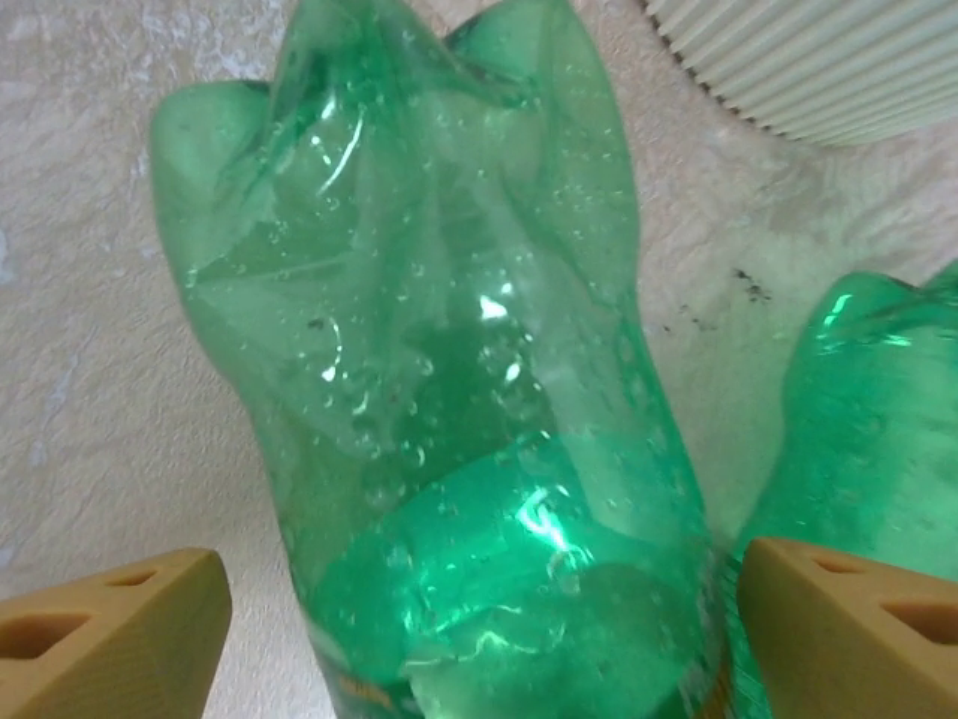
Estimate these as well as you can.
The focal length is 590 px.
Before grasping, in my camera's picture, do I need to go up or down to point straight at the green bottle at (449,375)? up
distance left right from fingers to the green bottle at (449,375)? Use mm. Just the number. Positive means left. +3
